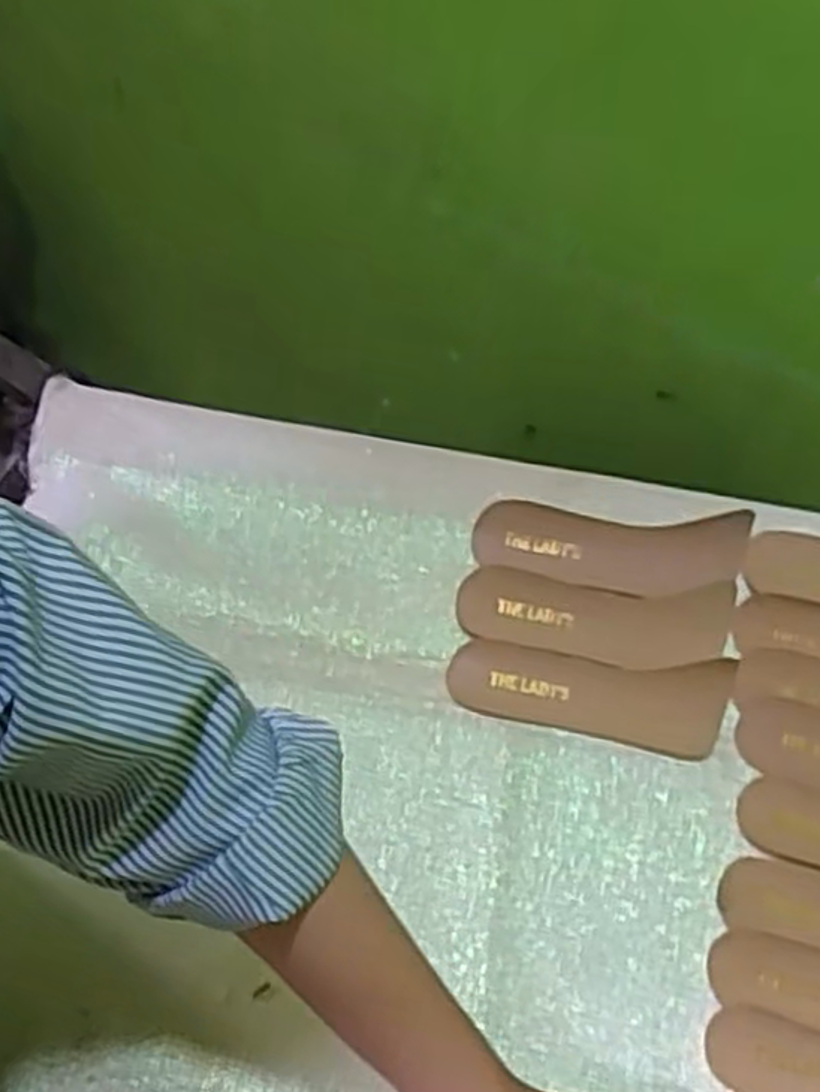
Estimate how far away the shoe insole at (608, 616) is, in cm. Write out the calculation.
Edge pixels: (455, 610), (730, 632)
Physical size ~ 16.0 cm
Apparent size = sqrt((730 - 455)**2 + (632 - 610)**2) = 276 px
Focal length ~ 1070 px
Depth = focal length * physical size / apparent size = 1070 * 16.0 / 276 = 62.0 cm
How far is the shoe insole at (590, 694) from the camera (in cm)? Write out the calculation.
Edge pixels: (447, 691), (726, 713)
Physical size ~ 15.8 cm
Apparent size = sqrt((726 - 447)**2 + (713 - 691)**2) = 280 px
Depth = focal length * physical size / apparent size = 1070 * 15.8 / 280 = 60.4 cm
